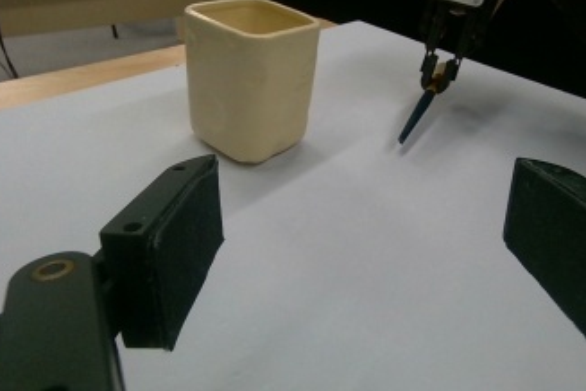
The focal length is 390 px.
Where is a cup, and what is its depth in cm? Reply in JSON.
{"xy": [251, 38], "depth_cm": 25.9}
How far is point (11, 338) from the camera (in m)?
0.05
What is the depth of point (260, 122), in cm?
30.0
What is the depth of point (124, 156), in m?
0.32
